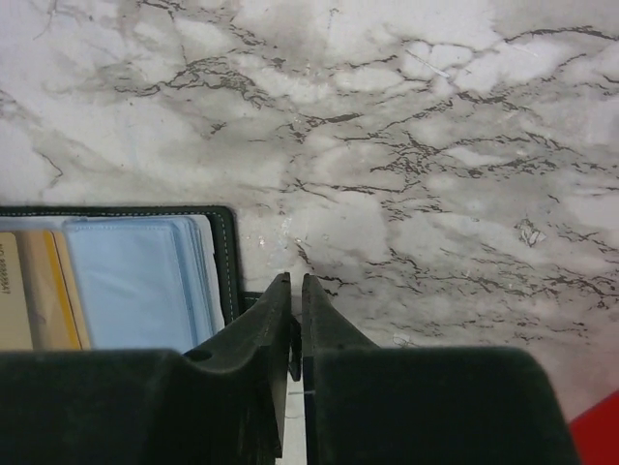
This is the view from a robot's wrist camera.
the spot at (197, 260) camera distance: 7 inches
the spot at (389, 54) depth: 5 inches
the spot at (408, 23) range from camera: 5 inches
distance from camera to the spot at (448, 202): 6 inches
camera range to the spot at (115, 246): 7 inches
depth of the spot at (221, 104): 6 inches
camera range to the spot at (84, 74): 6 inches
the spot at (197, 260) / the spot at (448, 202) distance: 4 inches
